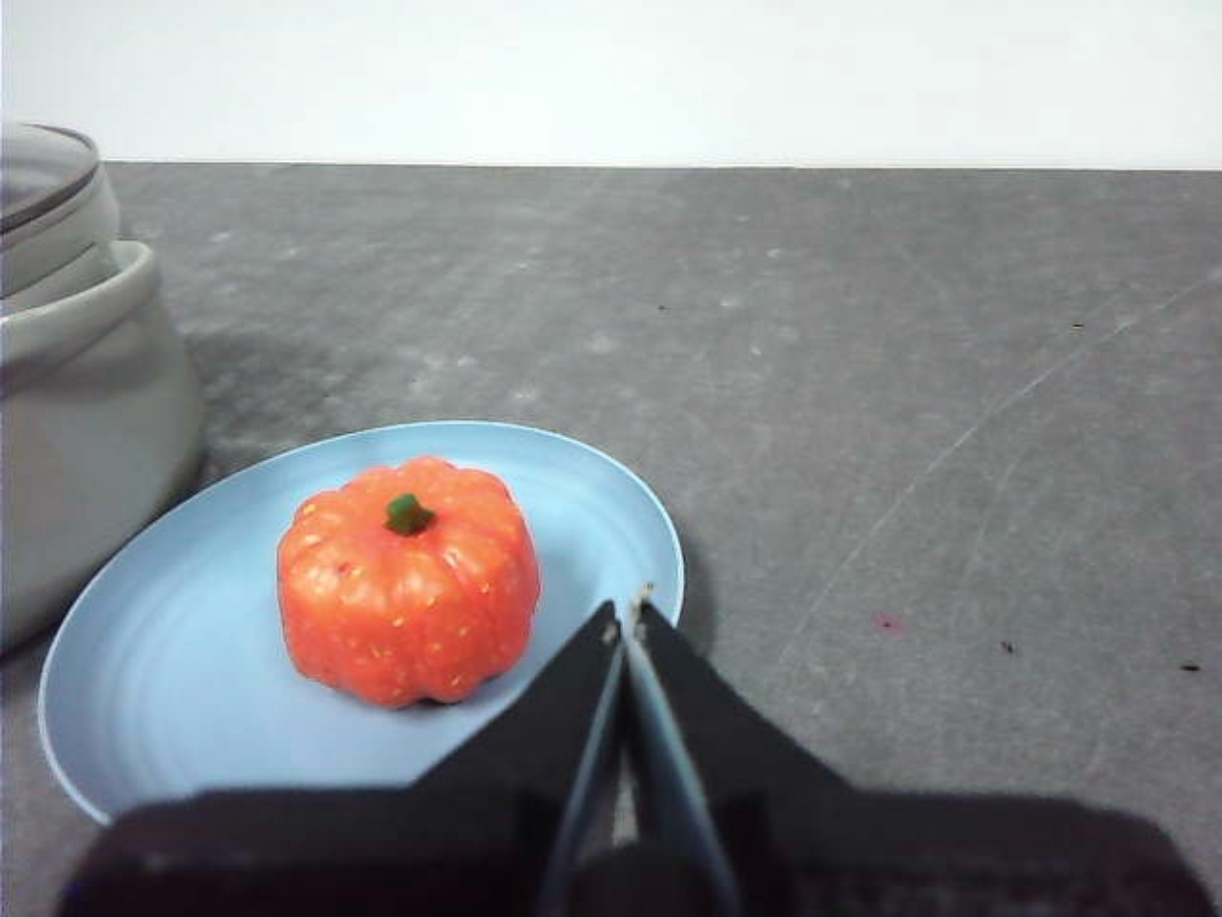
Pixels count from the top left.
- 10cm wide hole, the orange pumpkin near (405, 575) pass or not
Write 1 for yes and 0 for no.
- 1
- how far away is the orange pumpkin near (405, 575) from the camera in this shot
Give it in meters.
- 0.24m
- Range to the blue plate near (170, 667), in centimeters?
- 29cm
